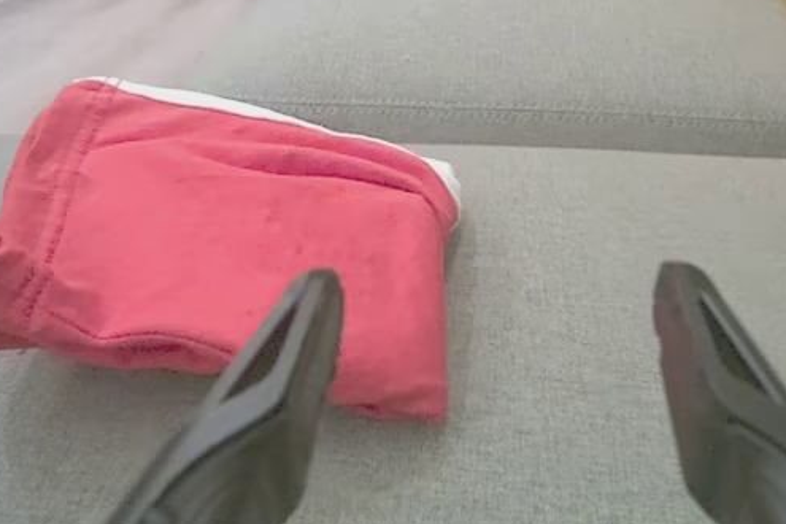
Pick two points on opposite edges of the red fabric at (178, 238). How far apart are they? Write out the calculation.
Physical span: about 13.8 cm
Edges: (2, 210), (441, 281)
Apparent span = sqrt((441 - 2)^2 + (281 - 210)^2) = 445 px
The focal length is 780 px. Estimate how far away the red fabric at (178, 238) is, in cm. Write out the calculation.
Depth = focal length * physical span / apparent span = 780 * 13.8 / 445 = 24.2 cm
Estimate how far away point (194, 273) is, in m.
0.24
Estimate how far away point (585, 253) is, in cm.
33.0
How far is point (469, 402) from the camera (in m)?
0.25
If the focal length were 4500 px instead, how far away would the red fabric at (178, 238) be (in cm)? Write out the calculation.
Depth = focal length * physical span / apparent span = 4500 * 13.8 / 445 = 139.6 cm
